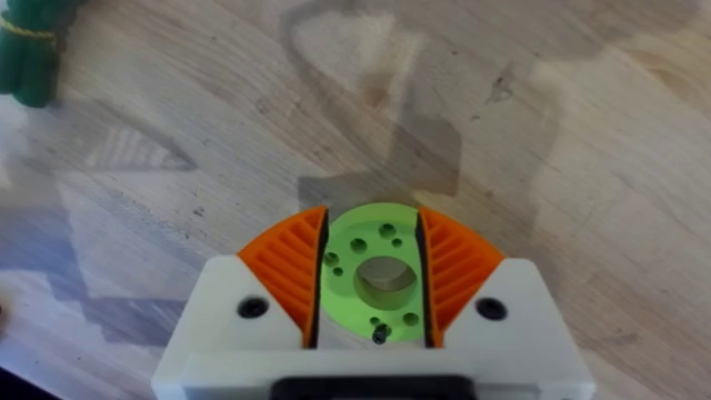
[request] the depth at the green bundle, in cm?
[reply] About 21.4 cm
